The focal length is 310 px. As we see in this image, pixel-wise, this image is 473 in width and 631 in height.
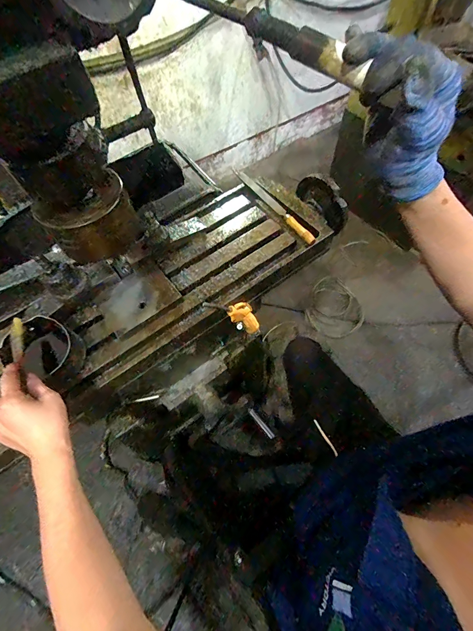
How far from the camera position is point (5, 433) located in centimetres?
36.6

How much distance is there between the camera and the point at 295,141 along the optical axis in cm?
215.4

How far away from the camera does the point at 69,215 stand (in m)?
0.419

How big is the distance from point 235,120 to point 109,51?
2.546 ft

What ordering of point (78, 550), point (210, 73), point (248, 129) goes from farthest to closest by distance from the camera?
point (248, 129)
point (210, 73)
point (78, 550)

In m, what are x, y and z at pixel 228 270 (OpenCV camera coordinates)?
(-0.014, -0.085, 0.592)

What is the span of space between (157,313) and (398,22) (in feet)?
5.531

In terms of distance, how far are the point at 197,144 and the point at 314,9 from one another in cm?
84.7

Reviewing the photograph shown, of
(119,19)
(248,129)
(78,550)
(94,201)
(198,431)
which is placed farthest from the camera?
(248,129)

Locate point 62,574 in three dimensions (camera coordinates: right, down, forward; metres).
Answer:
(-0.159, 0.236, 0.284)

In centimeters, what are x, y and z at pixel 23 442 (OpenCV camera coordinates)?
(-25.3, 15.1, 36.9)

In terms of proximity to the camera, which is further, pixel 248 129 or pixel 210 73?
pixel 248 129

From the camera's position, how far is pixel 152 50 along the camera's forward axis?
1.346 m

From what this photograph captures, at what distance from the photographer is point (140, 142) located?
1545 millimetres

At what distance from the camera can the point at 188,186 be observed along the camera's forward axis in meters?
0.677

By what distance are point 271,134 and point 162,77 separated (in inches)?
31.79

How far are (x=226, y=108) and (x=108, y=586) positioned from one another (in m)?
2.016

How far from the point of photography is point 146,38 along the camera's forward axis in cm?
130.6

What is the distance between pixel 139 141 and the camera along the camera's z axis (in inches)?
60.80

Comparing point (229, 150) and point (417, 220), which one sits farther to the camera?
point (229, 150)

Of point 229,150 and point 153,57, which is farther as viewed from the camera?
point 229,150

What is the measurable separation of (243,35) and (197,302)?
1.593m

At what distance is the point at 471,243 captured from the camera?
0.331 m
